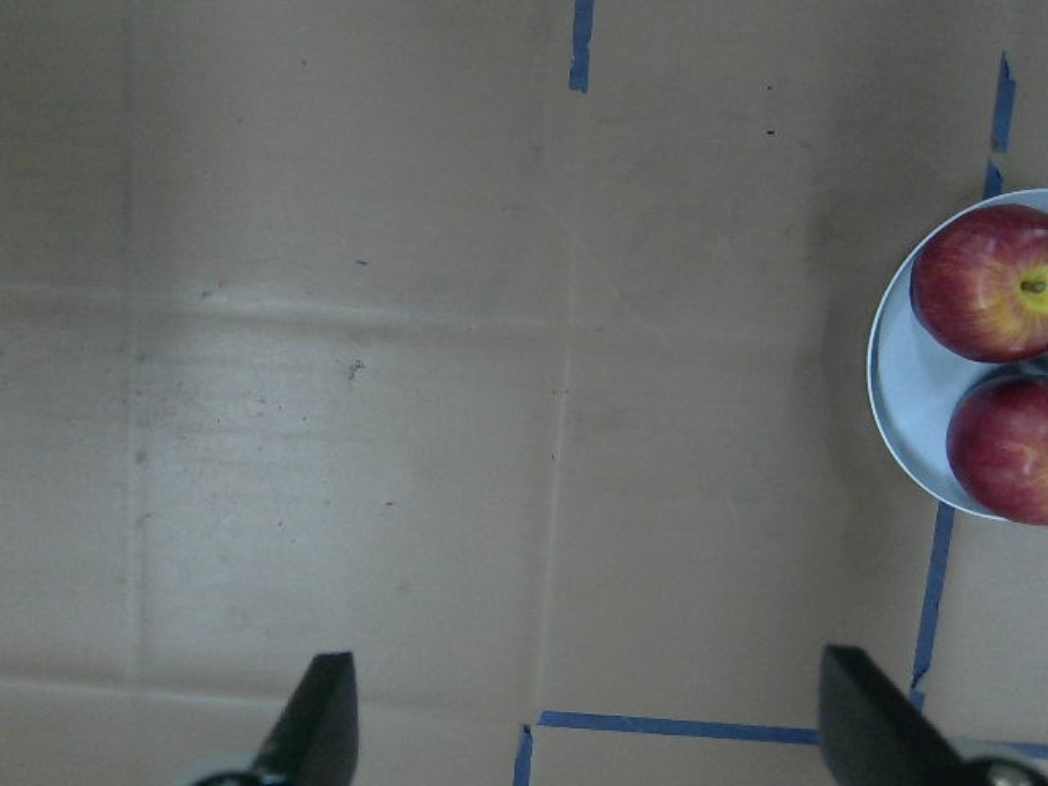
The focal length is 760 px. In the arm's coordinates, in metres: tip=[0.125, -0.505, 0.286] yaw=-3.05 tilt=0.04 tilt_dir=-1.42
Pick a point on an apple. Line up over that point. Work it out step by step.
Apple: at (980, 271)
Going straight down, the gripper lands at: (553, 461)
Error right in the picture ≈ 0.204 m
Error up in the picture ≈ 0.099 m
Picture right, in the arm's axes = (cos(yaw), sin(yaw)) = (cos(-3.05), sin(-3.05)) = (-0.996, -0.091)
Picture up, in the arm's axes = (-sin(yaw), cos(yaw)) = (0.091, -0.996)
Move = error right * picture right + error up * picture up = 0.204 * (-0.996, -0.091) + 0.099 * (0.091, -0.996) = (-0.194, -0.117) m
Goal = tip + move = (0.125, -0.505) + (-0.194, -0.117) = (-0.069, -0.622) m
Length of the move = sqrt((-0.194)^2 + (-0.117)^2) = 0.227 m
Lined up before the move (within 0.02 m)? 0.227 >= 0.02, so no
